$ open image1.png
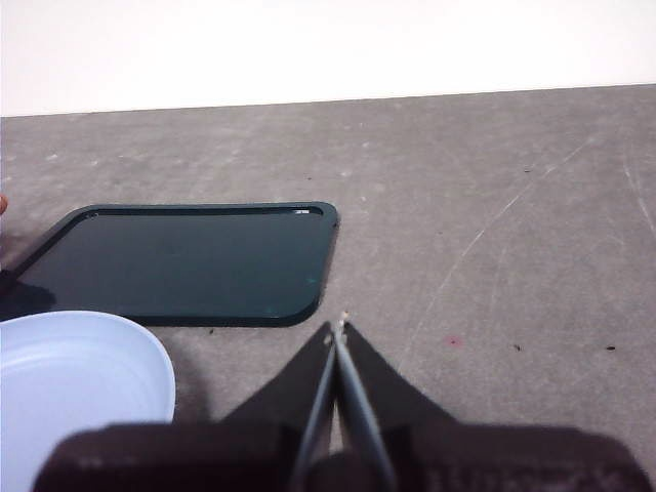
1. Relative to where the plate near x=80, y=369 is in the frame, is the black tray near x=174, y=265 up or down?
Up
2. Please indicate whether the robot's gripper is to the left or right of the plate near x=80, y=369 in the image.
Right
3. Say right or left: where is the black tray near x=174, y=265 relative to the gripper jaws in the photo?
Left
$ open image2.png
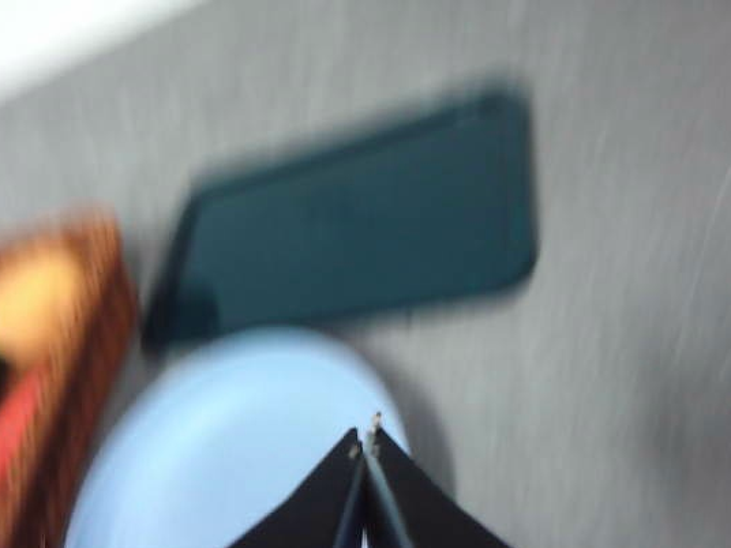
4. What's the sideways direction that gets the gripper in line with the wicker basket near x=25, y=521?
Left
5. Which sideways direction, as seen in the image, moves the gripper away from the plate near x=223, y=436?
Right
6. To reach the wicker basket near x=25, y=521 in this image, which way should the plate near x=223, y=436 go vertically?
Down
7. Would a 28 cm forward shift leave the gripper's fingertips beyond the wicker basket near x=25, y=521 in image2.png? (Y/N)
Y
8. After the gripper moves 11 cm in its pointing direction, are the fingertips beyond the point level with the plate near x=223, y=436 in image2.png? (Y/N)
N
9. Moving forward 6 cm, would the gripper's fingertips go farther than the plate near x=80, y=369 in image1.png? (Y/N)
N
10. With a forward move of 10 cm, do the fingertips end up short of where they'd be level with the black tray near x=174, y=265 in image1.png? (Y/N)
Y
